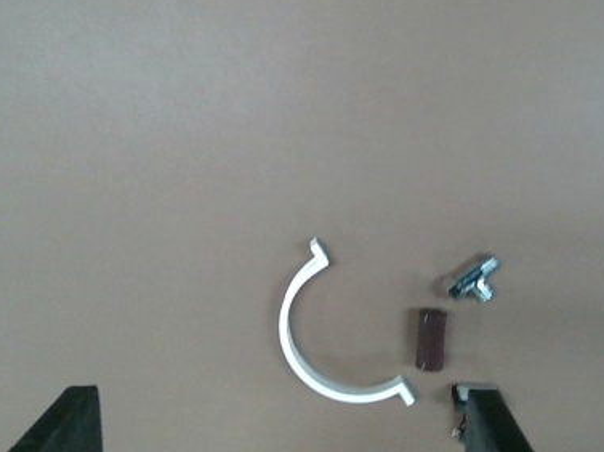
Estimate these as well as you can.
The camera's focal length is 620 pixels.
How far does the white curved clip at (285, 339) lie from the point of view of this shot?
=> 656 millimeters.
depth from camera for point (364, 234)
=> 652 millimeters.
Find the distance between point (181, 326) and the camera.
=> 682 millimeters.
Say the depth of point (599, 369).
=> 657 millimeters.
i need the depth for point (310, 415)
=> 687 millimeters.
